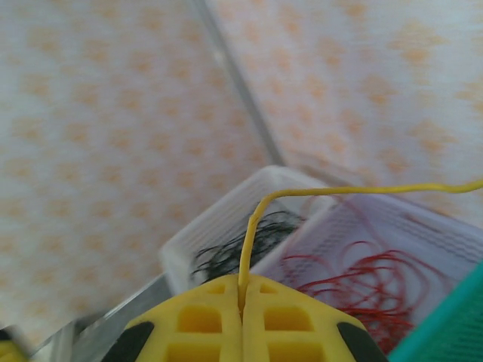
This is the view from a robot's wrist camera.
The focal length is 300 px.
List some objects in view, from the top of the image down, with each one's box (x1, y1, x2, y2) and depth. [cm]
white plastic basket: [159, 166, 335, 294]; 72.3 cm
white plastic basket: [252, 195, 483, 324]; 44.5 cm
red wire: [281, 201, 452, 354]; 47.9 cm
black wire: [190, 210, 301, 282]; 70.1 cm
green plastic basket: [389, 263, 483, 362]; 32.2 cm

